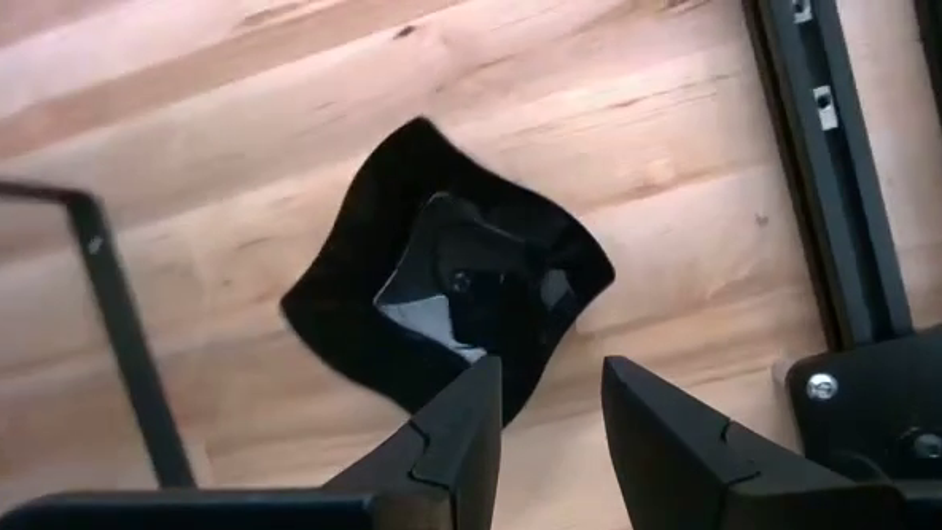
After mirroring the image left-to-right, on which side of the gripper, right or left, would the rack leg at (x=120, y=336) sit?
Right
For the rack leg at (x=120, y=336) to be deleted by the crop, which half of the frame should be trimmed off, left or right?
Left
